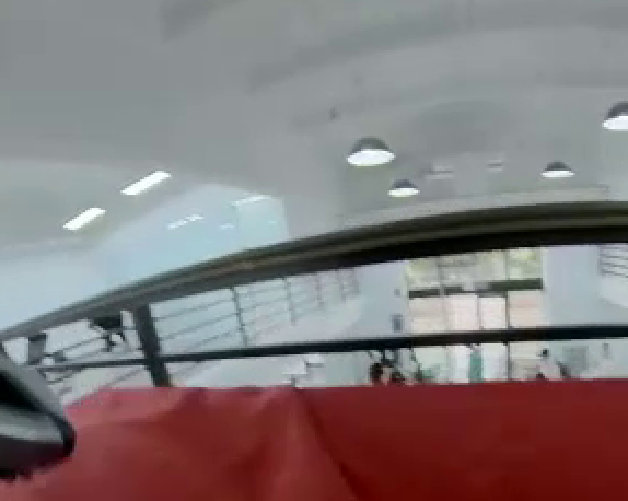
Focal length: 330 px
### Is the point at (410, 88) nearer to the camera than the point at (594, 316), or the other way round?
the point at (410, 88)

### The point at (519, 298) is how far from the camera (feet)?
23.0 feet

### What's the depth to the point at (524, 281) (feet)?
22.9 feet

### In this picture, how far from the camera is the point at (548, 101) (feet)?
15.8 feet

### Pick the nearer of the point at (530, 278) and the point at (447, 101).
the point at (447, 101)

